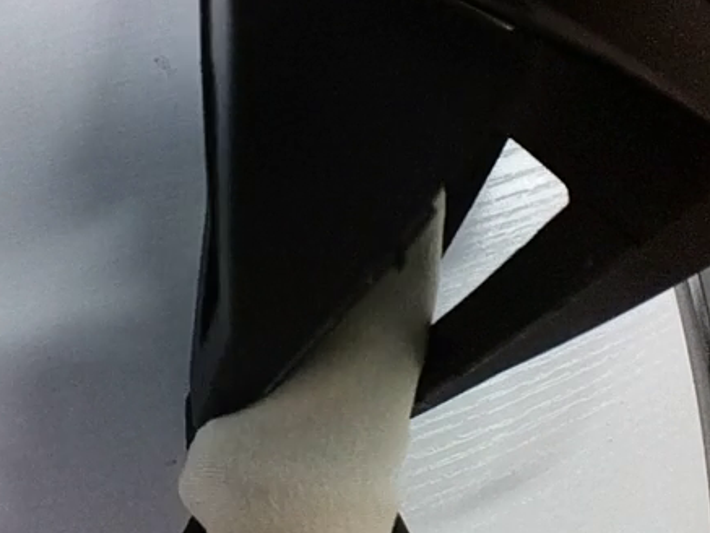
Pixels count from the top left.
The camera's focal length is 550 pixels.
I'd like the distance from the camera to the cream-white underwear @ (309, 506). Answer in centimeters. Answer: 6.5 centimeters
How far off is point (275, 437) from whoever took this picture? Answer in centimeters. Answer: 6.8 centimeters
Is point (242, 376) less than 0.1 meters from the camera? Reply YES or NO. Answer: YES
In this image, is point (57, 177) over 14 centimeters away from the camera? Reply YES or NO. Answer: NO
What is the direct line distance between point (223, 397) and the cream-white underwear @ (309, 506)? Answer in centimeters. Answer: 1.9 centimeters
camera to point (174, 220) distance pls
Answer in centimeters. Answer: 10.6 centimeters
